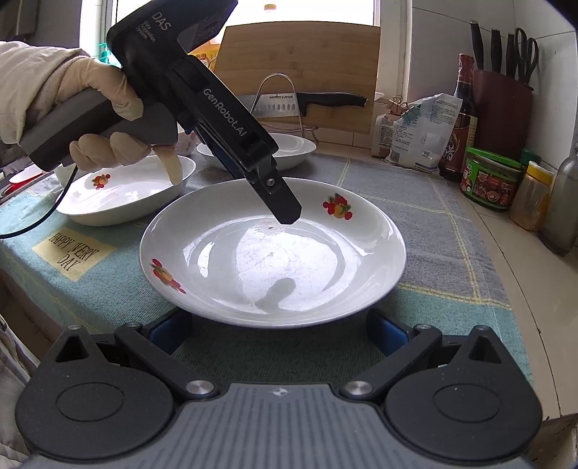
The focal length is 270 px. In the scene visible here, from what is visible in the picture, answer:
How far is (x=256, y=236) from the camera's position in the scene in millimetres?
222

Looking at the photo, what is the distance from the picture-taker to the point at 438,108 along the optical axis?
36.9 centimetres

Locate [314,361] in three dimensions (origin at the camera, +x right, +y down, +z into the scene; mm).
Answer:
(18, 62, 132)

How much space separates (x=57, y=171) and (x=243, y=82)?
1.327 feet

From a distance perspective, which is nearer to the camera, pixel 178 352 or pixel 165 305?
pixel 178 352

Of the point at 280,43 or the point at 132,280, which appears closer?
the point at 132,280

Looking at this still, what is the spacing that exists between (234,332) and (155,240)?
88 mm

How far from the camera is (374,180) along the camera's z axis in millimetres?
372

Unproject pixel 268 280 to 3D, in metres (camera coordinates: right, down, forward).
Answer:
(-0.008, 0.025, 0.179)

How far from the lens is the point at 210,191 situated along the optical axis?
0.790 feet

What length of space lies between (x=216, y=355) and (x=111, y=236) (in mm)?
175

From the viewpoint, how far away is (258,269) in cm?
18.9

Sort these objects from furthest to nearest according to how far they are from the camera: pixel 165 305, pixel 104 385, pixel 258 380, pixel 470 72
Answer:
pixel 470 72 → pixel 165 305 → pixel 258 380 → pixel 104 385

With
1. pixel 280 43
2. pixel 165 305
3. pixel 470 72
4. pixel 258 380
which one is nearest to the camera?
pixel 258 380

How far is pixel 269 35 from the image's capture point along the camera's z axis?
1.509ft

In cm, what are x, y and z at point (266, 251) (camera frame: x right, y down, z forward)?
(-1.0, 0.7, 20.6)

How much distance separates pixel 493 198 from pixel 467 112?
0.164 m

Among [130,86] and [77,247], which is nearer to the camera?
[130,86]

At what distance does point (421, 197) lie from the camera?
0.328m

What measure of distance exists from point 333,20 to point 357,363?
0.803 m

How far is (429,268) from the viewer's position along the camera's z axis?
199 millimetres

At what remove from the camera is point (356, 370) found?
0.416ft

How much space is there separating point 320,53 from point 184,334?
1.793 feet
